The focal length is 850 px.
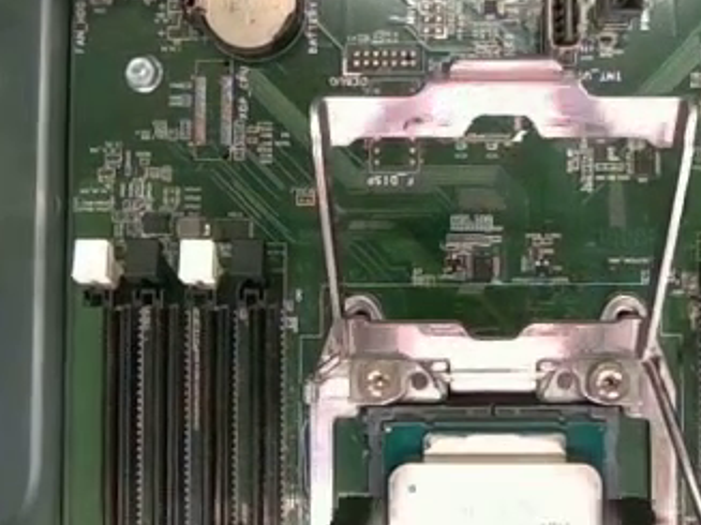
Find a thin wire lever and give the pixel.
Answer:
(676, 451)

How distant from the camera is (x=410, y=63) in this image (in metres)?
0.18

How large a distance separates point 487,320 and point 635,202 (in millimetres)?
40

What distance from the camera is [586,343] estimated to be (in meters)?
0.17

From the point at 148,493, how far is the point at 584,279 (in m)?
0.10

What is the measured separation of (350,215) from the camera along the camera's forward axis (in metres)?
0.18

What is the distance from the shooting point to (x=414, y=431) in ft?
0.57

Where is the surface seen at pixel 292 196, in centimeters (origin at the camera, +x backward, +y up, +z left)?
(-18.2, 1.4, 1.2)

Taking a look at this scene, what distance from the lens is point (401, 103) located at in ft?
0.43

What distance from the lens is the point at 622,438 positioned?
17.3 centimetres

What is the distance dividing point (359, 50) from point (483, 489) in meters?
0.09

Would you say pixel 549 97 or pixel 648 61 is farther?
pixel 648 61

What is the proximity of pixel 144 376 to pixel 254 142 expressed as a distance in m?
0.05

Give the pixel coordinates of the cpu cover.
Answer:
(506, 118)

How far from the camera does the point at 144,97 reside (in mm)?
186

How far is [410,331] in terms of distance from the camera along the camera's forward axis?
0.574 ft

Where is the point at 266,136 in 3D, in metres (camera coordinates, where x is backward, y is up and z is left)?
(-0.183, 0.027, 0.018)

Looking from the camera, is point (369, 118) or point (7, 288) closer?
point (369, 118)
